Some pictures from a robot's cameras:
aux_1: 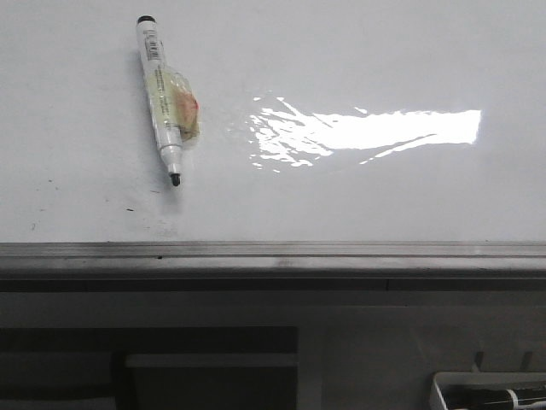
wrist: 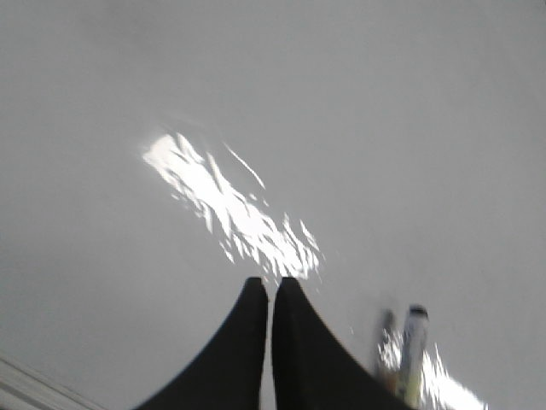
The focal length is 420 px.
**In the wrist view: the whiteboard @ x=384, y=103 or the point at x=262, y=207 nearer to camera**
The point at x=262, y=207 is nearer the lens.

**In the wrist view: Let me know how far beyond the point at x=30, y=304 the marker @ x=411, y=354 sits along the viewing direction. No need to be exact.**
It's 15cm farther away.

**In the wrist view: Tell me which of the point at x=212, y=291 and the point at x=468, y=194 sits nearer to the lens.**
The point at x=212, y=291 is closer to the camera.

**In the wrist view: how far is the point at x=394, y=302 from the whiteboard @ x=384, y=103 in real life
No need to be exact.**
Estimated: 15cm.

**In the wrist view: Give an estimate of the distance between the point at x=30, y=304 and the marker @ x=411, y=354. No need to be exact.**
Just about 27cm.

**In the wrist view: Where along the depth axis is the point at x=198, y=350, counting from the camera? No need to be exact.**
23cm or so.

